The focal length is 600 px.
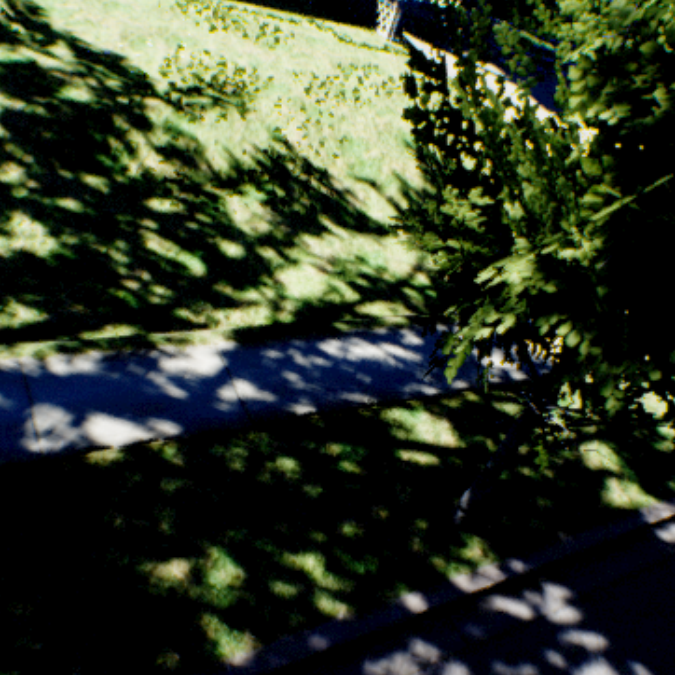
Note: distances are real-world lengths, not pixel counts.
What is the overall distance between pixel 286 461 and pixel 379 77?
33.0 feet

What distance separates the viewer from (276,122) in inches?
391

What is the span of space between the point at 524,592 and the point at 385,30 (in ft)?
54.1

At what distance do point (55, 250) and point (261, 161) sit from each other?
3552 mm

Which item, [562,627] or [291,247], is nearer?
[562,627]

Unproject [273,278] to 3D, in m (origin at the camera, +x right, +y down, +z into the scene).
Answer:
(-0.80, -0.69, 7.61)

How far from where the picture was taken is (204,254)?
753 centimetres

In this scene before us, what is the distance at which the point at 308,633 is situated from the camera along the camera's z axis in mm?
4029

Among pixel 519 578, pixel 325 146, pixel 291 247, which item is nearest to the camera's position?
pixel 519 578

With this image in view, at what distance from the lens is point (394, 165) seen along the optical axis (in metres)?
10.4

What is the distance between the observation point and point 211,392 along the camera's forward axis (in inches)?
222

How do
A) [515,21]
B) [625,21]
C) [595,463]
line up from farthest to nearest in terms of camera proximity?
[595,463], [515,21], [625,21]

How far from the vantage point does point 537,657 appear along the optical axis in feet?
14.8

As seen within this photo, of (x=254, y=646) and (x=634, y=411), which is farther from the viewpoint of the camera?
(x=254, y=646)

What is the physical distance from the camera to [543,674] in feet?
14.4

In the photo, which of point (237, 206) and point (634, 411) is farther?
point (237, 206)

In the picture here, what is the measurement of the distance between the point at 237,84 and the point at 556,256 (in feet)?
28.7

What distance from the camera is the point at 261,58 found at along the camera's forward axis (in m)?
11.7

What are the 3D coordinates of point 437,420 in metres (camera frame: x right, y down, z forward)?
(1.05, 0.90, 6.23)

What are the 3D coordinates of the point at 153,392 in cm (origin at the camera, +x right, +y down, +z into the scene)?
(-167, 53, 543)

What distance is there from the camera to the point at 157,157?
8597 mm

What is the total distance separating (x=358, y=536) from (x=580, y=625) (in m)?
2.07

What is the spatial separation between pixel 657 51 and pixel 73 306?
17.8 feet
